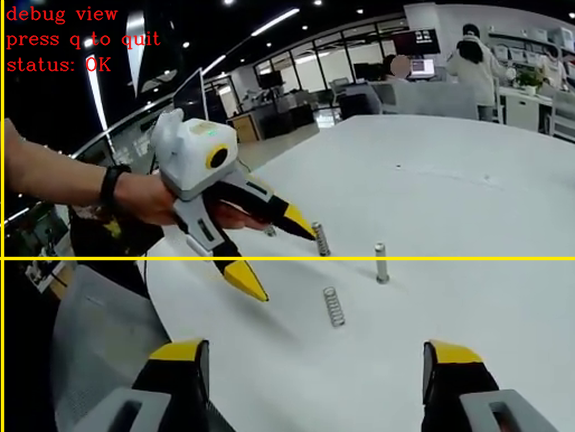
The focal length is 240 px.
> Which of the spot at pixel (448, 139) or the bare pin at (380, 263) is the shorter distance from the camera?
the bare pin at (380, 263)
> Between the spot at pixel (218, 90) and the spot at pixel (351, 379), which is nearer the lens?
the spot at pixel (351, 379)
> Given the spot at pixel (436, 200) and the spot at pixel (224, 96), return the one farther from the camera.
the spot at pixel (224, 96)
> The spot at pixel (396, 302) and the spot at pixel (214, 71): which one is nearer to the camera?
the spot at pixel (396, 302)
